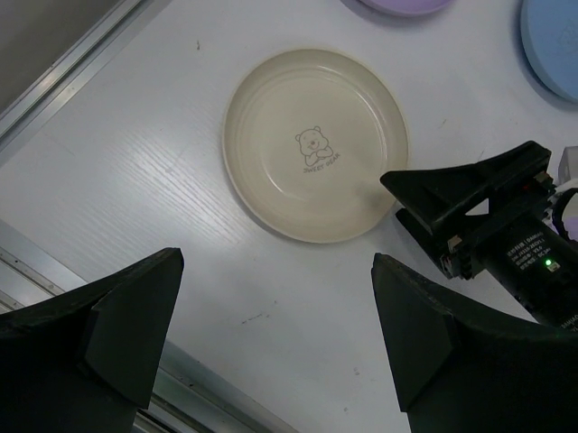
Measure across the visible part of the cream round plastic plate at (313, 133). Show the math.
Real span ≈ 20.3 cm
Edge pixels: (283, 233), (345, 57)
Apparent span = √((345 − 283)² + (233 − 57)²) = 187 px
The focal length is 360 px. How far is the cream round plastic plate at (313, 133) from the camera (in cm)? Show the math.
Depth = focal length × real span ÷ apparent span = 360 × 20.3 ÷ 187 = 39.1 cm
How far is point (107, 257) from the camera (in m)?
0.324
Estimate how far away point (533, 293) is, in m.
0.253
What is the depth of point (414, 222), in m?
0.374
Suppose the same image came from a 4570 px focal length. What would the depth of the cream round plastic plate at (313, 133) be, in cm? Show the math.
Depth = focal length × real span ÷ apparent span = 4570 × 20.3 ÷ 187 = 496.1 cm
